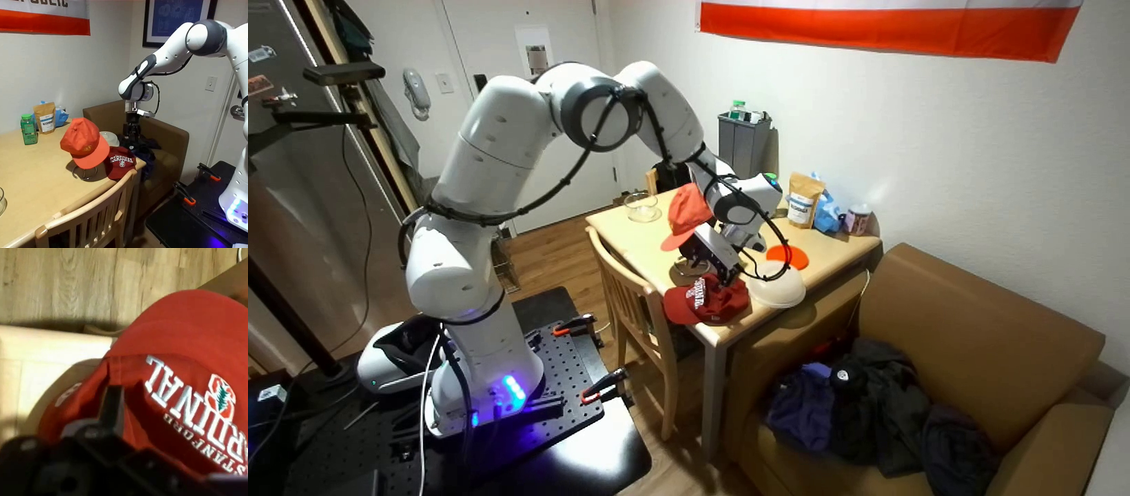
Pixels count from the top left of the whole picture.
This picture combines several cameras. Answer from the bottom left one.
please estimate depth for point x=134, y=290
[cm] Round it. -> 113 cm
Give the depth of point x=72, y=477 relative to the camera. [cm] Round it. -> 12 cm
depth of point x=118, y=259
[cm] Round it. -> 110 cm
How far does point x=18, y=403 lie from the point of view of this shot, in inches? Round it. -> 11 in
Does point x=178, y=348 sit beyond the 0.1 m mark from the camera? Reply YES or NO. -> YES
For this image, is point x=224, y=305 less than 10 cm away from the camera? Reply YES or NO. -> NO
